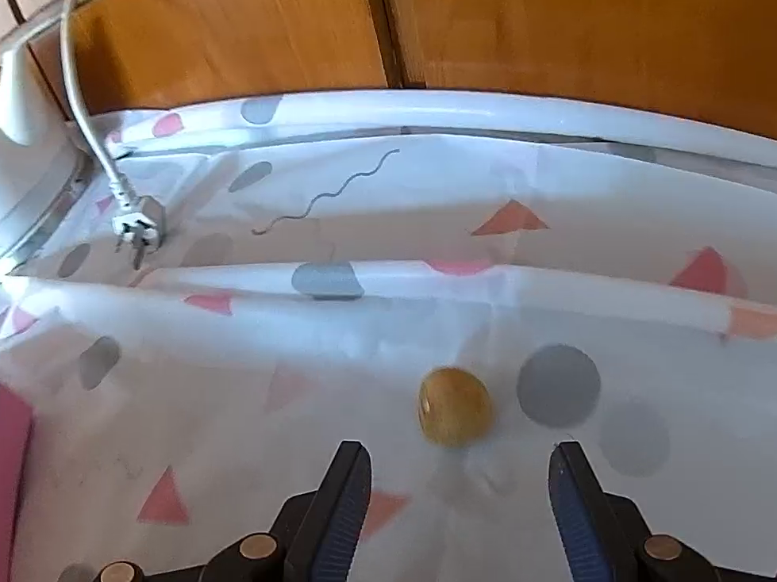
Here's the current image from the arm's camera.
From the viewpoint of this photo, the small yellow-brown fruit located at (x=455, y=407) is 0.16 meters away.
